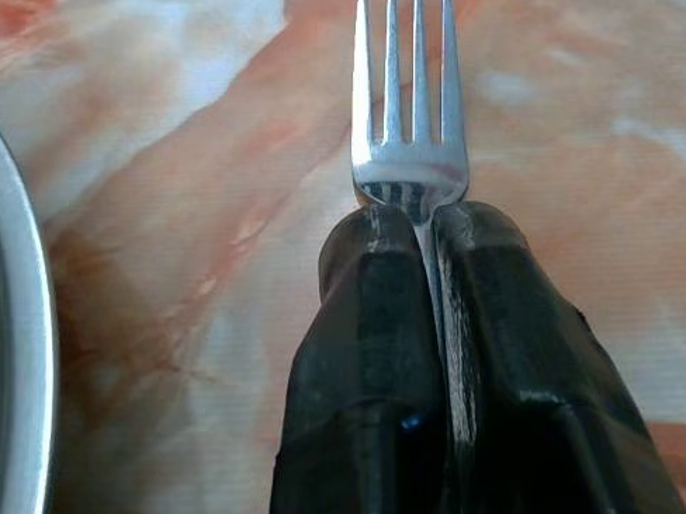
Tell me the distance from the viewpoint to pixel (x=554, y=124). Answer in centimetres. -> The camera is 12.0 centimetres from pixel (x=554, y=124).
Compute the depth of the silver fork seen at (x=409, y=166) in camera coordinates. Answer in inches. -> It's roughly 4.6 inches from the lens.
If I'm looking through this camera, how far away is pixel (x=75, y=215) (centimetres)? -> Somewhere near 11.5 centimetres.
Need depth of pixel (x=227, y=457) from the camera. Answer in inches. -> It's 3.6 inches away.
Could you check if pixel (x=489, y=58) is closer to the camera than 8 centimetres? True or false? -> False
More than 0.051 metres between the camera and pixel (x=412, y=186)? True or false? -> True
